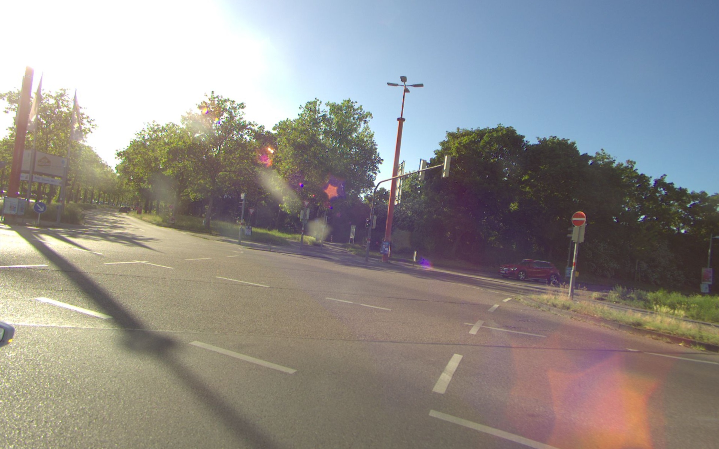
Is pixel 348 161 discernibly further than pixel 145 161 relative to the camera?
No

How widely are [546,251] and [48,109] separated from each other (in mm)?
49215

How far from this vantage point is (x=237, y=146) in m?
39.6

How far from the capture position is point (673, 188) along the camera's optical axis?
40630mm

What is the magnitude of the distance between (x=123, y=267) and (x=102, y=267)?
401 mm

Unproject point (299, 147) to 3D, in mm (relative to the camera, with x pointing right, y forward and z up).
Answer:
(-6906, 40978, 9317)

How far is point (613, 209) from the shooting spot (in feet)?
109

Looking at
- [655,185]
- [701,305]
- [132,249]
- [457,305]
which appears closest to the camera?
[457,305]

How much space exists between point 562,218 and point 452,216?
10.1 metres

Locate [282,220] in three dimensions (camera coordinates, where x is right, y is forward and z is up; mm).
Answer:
(-13319, 62800, 2226)

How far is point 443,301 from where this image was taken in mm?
9892

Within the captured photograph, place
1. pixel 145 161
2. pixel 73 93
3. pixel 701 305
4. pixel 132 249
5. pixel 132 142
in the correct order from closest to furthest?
pixel 132 249 < pixel 701 305 < pixel 73 93 < pixel 145 161 < pixel 132 142

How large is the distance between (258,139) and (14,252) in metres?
47.5

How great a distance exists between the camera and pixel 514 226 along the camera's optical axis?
112 ft

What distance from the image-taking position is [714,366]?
6342 millimetres

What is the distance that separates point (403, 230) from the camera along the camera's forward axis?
39.5m

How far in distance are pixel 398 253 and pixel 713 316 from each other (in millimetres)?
24216

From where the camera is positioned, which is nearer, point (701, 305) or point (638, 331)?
point (638, 331)

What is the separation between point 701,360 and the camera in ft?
22.0

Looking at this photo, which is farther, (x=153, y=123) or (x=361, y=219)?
(x=153, y=123)

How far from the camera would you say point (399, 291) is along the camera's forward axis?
34.6 ft

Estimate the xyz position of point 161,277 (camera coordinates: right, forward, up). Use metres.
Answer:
(-4.19, 7.75, -0.87)

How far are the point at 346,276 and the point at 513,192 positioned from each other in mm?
23710
